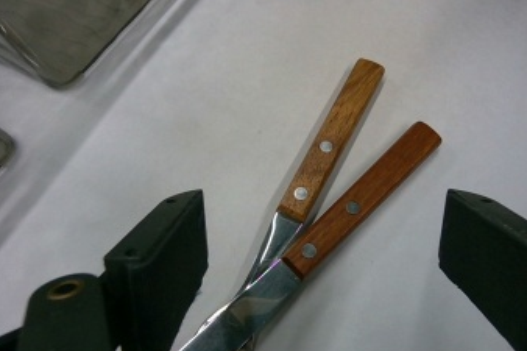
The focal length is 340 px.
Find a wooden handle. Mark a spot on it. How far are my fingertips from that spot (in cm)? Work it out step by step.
Where the fingertips would meet: pixel (324, 208), depth ≈ 11.4 cm
Wooden handle: pixel (418, 142), depth ≈ 16.2 cm
Ahead = object depth - fingertip depth = 16.2 - 11.4 = 4.8 cm
Right of the fingertips ≈ 4.9 cm
Down from the fingertips ≈ -2.8 cm
Total distance = √(ahead² + right² + down²) = √(4.8² + 4.9² + (-2.8)²) = 7.4 cm
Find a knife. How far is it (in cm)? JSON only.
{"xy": [242, 319], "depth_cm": 12.9}
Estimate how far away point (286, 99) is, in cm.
18.0
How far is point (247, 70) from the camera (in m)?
0.19
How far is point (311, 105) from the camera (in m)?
0.18
